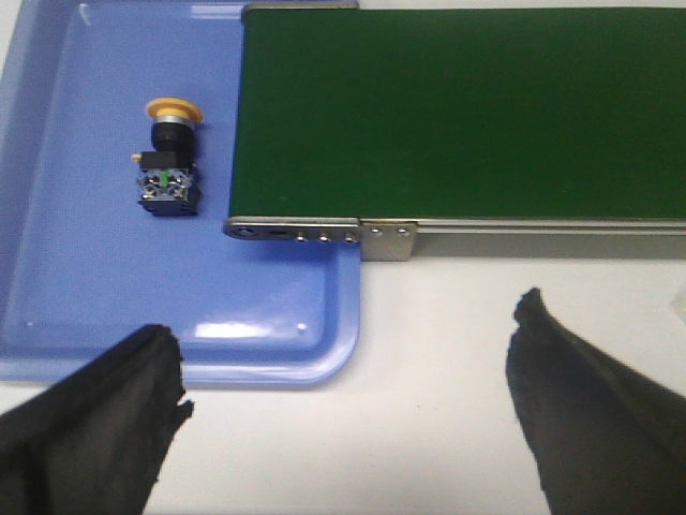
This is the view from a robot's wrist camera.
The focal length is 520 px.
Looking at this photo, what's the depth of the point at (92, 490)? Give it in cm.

Roughly 7.7 centimeters

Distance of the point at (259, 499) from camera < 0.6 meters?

Yes

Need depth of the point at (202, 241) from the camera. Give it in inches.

Roughly 14.5 inches

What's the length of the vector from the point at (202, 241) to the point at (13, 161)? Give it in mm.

Roughly 144 millimeters

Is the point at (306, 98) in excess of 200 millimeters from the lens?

Yes

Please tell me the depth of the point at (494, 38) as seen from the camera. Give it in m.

Roughly 0.346 meters

